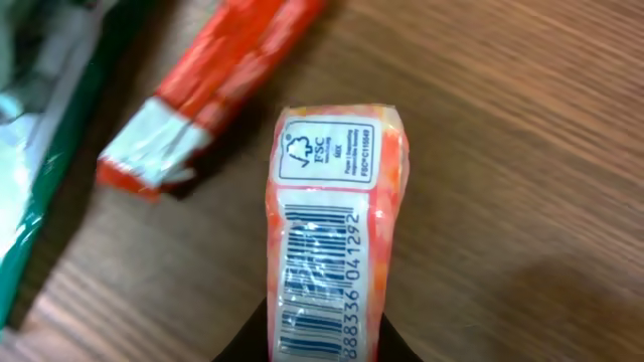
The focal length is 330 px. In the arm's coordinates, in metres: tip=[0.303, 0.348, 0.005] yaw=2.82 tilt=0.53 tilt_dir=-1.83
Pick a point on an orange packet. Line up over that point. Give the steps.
Orange packet: pixel (337, 231)
Spot straight below the gripper: (317, 299)
Gap right in the image ≈ 0.005 m
Gap up in the image ≈ 0.022 m
Image right, in the arm's axes = (cos(yaw), sin(yaw)) = (cos(2.82), sin(2.82)) = (-0.949, 0.316)
Image up, in the arm's axes = (-sin(yaw), cos(yaw)) = (-0.316, -0.949)
Move = gap right × image right + gap up × image up = 0.005 × (-0.949, 0.316) + 0.022 × (-0.316, -0.949) = (-0.012, -0.019) m
New position = tip + move = (0.303, 0.348) + (-0.012, -0.019) = (0.291, 0.329) m
Distance to move = √((-0.012)² + (-0.019)²) = 0.022 m
Lined up already (within 0.02 m)? 0.022 ≥ 0.02, so no
